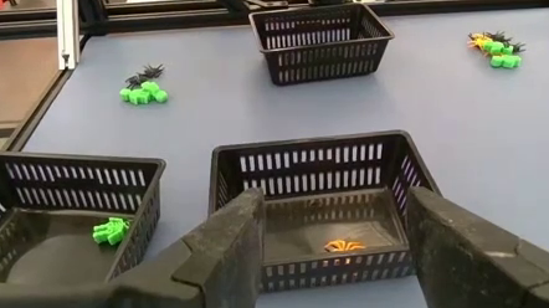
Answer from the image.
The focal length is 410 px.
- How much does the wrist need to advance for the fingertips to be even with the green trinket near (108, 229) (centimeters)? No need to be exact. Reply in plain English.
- Ignoring sideways offset, the green trinket near (108, 229) is ahead of the fingertips along the approach axis by 17 centimeters.
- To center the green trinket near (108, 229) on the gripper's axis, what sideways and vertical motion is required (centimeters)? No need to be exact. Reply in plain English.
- The lateral and vertical move bringing the gripper in line with the green trinket near (108, 229) is 15 centimeters left and 11 centimeters down.
